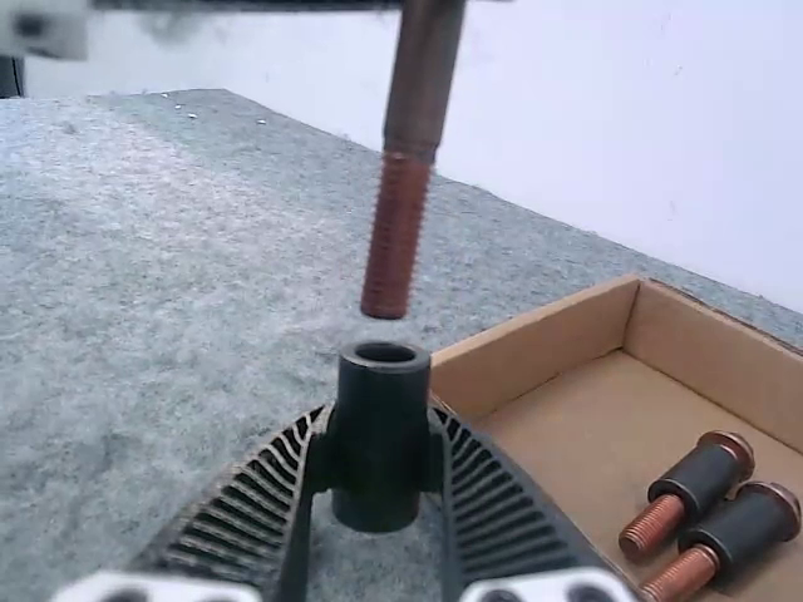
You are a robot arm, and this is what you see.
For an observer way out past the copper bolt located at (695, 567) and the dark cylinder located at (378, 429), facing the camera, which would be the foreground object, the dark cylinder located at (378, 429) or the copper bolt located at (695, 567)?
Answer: the copper bolt
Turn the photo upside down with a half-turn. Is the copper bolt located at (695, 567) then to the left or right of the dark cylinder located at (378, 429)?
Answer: left
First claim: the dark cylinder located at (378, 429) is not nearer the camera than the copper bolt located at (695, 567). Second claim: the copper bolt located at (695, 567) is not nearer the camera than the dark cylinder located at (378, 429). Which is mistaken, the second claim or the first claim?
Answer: the first claim
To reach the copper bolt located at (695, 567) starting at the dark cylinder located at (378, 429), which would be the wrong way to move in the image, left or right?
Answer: left
